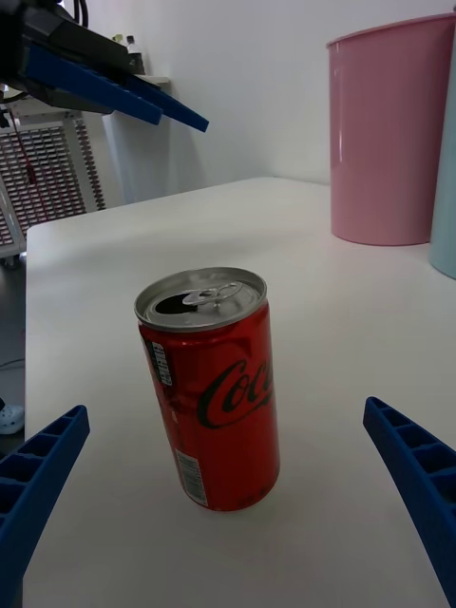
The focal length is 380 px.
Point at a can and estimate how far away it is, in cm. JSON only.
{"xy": [214, 386], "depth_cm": 13.4}
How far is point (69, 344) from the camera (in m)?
0.32
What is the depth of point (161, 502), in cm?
17.9
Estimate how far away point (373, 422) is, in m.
0.14
